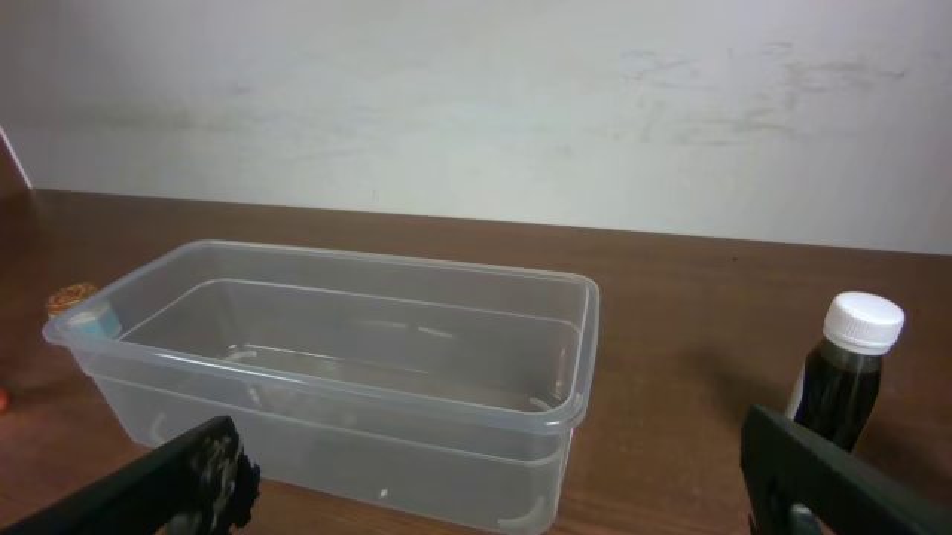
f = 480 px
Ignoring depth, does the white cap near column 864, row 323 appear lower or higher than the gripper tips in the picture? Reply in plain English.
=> In the picture, the white cap near column 864, row 323 appears higher than the gripper tips.
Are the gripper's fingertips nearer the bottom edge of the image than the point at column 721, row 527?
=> No.
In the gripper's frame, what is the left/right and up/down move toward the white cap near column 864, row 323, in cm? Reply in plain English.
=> In the gripper's own frame, pointing the fingers straight at the white cap near column 864, row 323 calls for a shift of 19.8 cm to the right and 5.6 cm down.
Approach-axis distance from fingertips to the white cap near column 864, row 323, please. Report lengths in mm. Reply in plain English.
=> The approach depth from the fingertips to the white cap near column 864, row 323 is about 138 mm.
